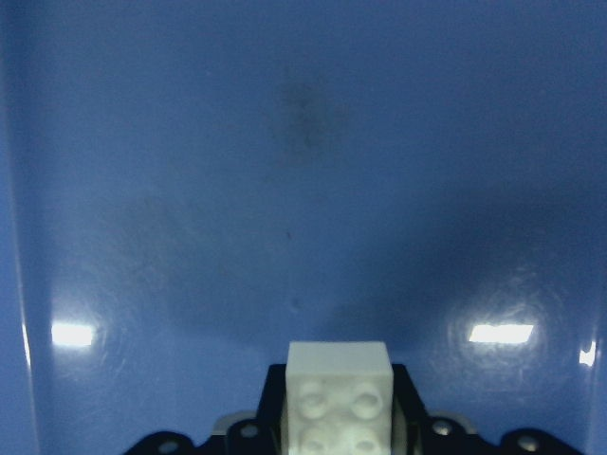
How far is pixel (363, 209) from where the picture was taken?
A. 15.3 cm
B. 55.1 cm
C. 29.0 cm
A
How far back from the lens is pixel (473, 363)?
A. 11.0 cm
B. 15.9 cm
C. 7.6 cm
B
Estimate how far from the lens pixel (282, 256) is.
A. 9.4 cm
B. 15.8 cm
B
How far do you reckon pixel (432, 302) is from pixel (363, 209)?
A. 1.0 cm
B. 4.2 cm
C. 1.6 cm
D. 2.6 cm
B
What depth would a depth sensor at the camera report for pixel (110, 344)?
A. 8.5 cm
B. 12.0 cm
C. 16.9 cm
C
